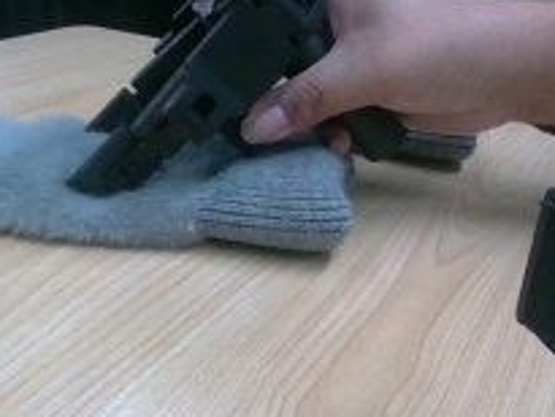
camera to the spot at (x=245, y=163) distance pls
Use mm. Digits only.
259

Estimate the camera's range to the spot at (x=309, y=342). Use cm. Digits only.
20.5

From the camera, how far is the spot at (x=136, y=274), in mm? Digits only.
227

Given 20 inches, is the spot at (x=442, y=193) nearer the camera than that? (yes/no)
yes

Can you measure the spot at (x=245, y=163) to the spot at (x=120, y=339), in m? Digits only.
0.099

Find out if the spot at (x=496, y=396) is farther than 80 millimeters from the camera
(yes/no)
yes

